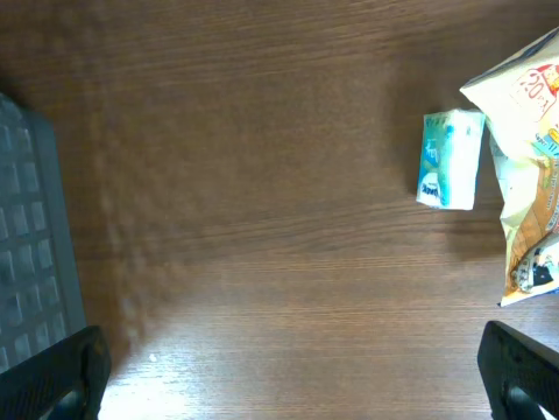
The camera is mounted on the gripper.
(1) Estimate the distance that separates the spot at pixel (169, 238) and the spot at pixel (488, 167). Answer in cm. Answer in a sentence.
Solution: The 3D distance between the spot at pixel (169, 238) and the spot at pixel (488, 167) comes to 31.3 cm.
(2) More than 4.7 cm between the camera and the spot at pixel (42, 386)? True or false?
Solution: True.
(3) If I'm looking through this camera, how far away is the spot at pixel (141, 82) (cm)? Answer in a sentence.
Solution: Seen from the camera, the spot at pixel (141, 82) lies at a depth of 38.0 cm.
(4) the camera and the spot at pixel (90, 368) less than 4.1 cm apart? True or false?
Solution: False.
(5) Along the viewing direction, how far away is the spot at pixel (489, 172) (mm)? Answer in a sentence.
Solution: Relative to the camera, the spot at pixel (489, 172) sits at a depth of 321 mm.
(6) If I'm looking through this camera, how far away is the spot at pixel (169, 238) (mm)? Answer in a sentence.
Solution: The depth of the spot at pixel (169, 238) is 396 mm.
